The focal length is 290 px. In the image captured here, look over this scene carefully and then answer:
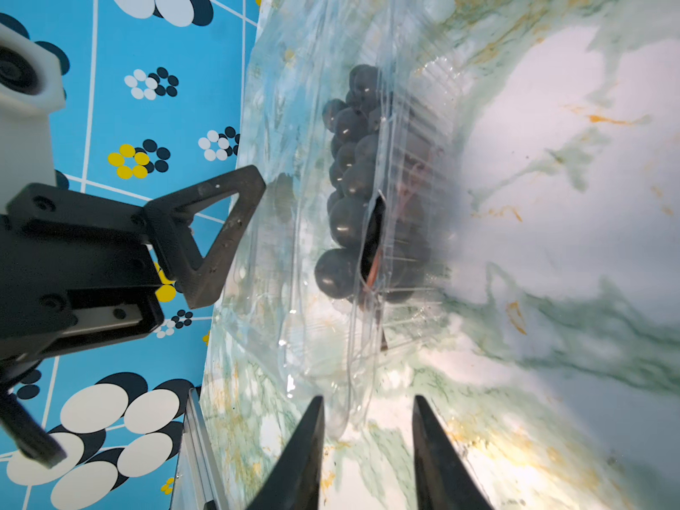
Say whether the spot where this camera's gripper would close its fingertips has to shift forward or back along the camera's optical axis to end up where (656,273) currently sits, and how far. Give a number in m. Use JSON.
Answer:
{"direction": "back", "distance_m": 0.017}

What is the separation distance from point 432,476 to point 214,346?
0.444 m

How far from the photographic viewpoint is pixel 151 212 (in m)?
0.177

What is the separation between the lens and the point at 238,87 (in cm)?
48.7

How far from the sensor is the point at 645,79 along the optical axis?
84mm

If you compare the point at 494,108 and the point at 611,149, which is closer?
the point at 611,149

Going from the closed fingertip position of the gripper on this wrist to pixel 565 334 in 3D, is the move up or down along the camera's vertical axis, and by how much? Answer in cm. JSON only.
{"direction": "up", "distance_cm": 2.2}

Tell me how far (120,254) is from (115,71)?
38.6 cm

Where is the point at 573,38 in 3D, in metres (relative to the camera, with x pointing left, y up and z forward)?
(-0.089, 0.077, 0.101)

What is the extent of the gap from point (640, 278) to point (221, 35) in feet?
1.879

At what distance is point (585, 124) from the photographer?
9.6 centimetres

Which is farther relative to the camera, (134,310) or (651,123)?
(134,310)

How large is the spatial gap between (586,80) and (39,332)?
0.705ft

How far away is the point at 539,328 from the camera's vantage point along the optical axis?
0.336 feet

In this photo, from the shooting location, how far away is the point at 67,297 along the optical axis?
12.1 cm

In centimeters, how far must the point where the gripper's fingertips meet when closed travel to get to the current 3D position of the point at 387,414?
7.3

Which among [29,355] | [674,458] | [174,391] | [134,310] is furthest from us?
[174,391]

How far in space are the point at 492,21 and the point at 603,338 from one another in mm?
136

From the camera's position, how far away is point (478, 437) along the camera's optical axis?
11.7 centimetres

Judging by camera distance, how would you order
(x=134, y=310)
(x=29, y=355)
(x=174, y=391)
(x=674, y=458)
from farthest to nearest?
1. (x=174, y=391)
2. (x=134, y=310)
3. (x=29, y=355)
4. (x=674, y=458)

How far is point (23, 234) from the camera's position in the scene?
129 millimetres

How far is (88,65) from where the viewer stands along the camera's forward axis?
1.281ft

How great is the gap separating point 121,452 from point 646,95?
29.48 inches

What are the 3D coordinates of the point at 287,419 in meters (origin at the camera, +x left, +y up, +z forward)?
(0.043, -0.128, 0.244)

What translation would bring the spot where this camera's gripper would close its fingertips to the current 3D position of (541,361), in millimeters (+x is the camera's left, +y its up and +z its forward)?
(-67, 12, 6)

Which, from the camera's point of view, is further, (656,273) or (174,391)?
(174,391)

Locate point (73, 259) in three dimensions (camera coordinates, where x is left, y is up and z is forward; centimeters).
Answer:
(12.1, -0.2, 14.0)
